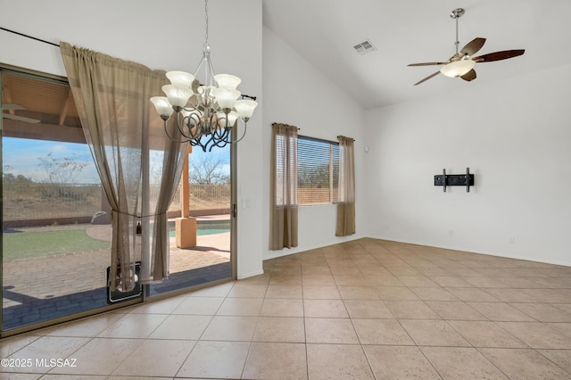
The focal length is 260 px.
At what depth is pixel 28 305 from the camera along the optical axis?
2.42 metres

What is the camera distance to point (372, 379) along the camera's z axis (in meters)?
1.78

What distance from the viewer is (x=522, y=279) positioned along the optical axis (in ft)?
12.2

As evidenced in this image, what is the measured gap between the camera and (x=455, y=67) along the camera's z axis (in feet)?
10.2

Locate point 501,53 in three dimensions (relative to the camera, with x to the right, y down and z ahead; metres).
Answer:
(2.47, -1.56, 2.94)

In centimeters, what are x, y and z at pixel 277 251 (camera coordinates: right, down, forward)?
(-16, 121, 500)

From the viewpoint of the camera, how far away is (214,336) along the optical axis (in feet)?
7.55

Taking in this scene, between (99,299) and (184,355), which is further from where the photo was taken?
(99,299)

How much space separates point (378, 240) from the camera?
21.2ft

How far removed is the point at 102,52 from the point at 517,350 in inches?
185

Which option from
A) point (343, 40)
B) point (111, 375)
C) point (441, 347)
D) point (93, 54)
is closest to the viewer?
point (111, 375)

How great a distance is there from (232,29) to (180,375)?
13.3 feet

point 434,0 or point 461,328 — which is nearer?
point 461,328

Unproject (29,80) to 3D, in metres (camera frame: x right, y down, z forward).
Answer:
(-2.39, -1.02, 2.40)

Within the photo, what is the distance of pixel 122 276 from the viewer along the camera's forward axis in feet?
8.91

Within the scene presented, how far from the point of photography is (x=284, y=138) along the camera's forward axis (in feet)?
16.2

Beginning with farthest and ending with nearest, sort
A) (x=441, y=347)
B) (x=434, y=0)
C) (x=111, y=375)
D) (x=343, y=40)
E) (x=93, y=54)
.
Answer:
(x=343, y=40) → (x=434, y=0) → (x=93, y=54) → (x=441, y=347) → (x=111, y=375)

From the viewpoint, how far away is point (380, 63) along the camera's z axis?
16.3 feet

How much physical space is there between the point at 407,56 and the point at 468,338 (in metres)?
4.43

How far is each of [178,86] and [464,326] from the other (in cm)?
336

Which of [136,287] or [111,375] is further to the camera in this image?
[136,287]

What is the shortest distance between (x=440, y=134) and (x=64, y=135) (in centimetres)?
645

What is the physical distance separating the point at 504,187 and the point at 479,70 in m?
2.24
